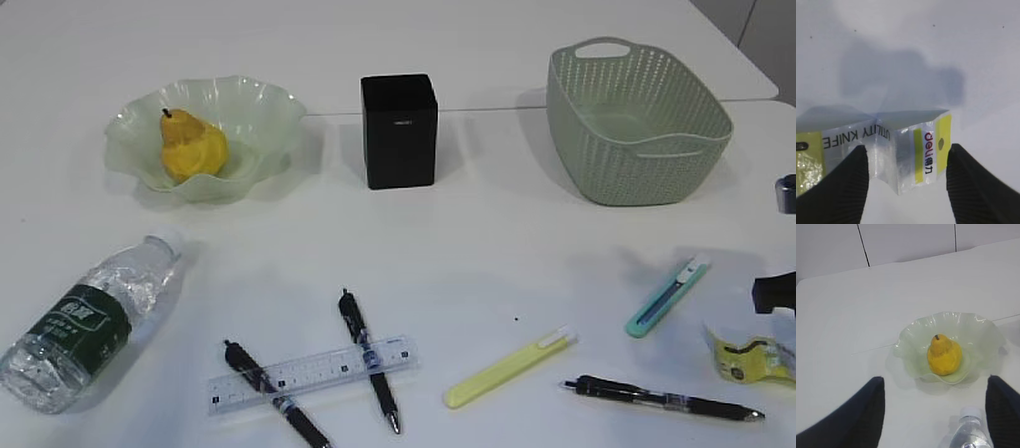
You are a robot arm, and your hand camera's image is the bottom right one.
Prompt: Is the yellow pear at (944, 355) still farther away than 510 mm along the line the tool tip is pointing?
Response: No

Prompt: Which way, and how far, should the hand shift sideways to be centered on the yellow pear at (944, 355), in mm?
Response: Close to 21 mm to the right.

